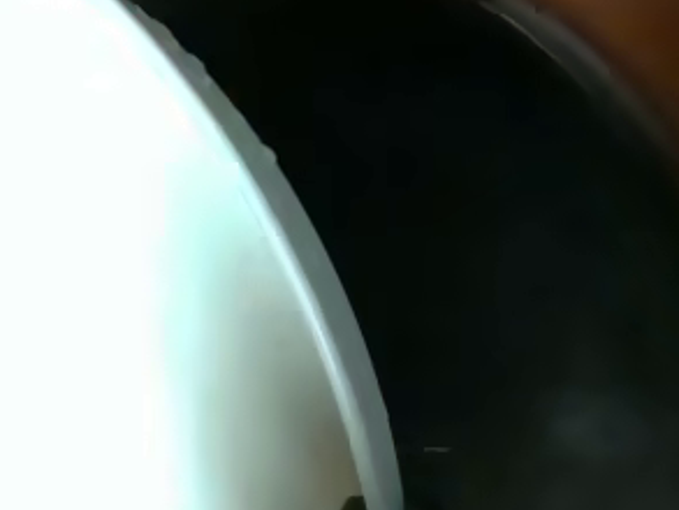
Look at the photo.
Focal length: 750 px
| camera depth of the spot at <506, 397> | 256 millimeters |
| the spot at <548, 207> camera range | 264 millimeters |
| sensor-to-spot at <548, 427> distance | 254 millimeters |
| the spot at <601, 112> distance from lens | 267 millimeters |
